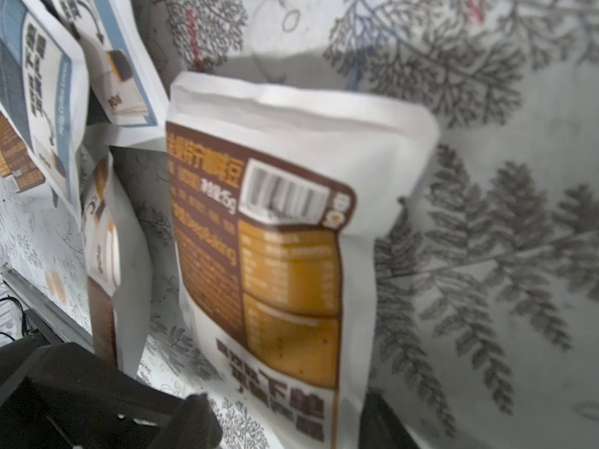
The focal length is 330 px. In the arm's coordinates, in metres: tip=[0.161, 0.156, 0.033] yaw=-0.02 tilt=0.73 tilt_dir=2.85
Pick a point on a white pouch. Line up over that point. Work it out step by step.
White pouch: at (33, 57)
Going straight down, the gripper lands at: (332, 366)
Offset right in the picture: about -0.139 m
Offset up in the picture: about 0.100 m
Picture right, in the arm's axes = (cos(yaw), sin(yaw)) = (cos(-0.02), sin(-0.02)) = (1.000, -0.020)
Picture up, in the arm's axes = (-sin(yaw), cos(yaw)) = (0.020, 1.000)
Move = offset right * picture right + offset up * picture up = -0.139 * (1.000, -0.020) + 0.100 * (0.020, 1.000) = (-0.137, 0.103) m
Target = tip + move = (0.161, 0.156) + (-0.137, 0.103) = (0.024, 0.259) m
Distance to move = sqrt((-0.137)^2 + 0.103^2) = 0.171 m
Lined up already (within 0.02 m)? 0.171 >= 0.02, so no
